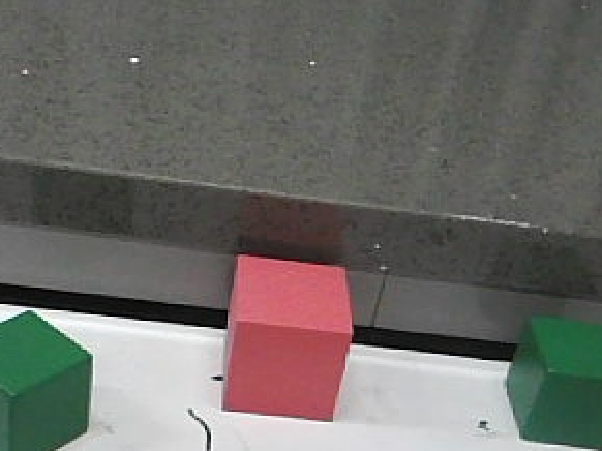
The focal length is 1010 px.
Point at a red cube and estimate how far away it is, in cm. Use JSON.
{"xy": [286, 334], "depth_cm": 50.3}
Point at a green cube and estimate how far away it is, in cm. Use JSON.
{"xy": [19, 389], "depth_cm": 45.5}
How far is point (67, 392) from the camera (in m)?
0.479
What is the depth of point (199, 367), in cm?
56.2
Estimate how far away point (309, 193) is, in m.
0.545
